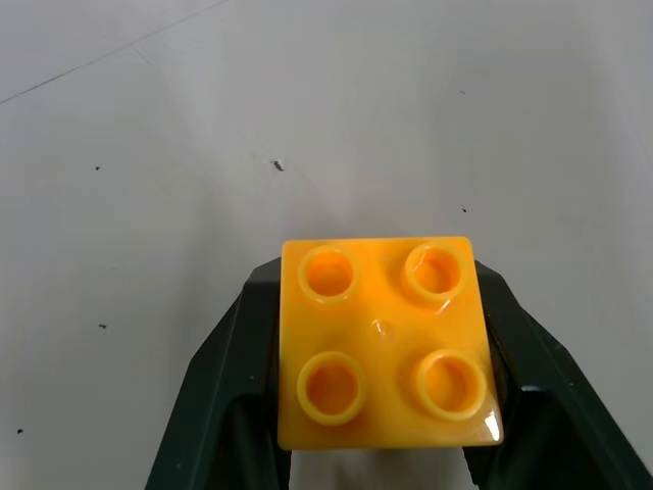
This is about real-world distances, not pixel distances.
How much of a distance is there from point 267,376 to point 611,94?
0.477 ft

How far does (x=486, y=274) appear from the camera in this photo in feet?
0.27

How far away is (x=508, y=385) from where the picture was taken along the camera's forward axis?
6.2cm

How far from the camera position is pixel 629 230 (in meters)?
0.11

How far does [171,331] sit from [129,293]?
0.02 meters

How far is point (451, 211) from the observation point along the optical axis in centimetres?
11.5

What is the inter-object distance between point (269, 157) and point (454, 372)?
0.09 meters

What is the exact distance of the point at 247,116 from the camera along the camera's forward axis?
5.18 inches

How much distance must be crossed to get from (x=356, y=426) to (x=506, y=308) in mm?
35

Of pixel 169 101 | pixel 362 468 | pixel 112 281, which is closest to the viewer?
pixel 362 468

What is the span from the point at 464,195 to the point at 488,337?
0.06 m

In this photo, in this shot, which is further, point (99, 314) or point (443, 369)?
point (99, 314)

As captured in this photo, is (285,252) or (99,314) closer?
(285,252)

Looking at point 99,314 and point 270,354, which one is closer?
point 270,354

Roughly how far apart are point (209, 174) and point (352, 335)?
7.8 cm

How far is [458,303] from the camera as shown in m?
0.07

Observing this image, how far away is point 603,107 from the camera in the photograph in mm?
131

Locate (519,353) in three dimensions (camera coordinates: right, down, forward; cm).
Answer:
(3.1, 1.7, 6.4)

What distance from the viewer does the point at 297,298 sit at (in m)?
0.07

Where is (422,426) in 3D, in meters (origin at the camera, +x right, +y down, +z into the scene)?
(0.015, 0.027, 0.060)

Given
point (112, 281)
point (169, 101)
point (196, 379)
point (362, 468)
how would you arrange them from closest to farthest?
point (196, 379), point (362, 468), point (112, 281), point (169, 101)

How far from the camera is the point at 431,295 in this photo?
0.07m

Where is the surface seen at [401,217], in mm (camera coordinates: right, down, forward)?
(21, -8, 115)
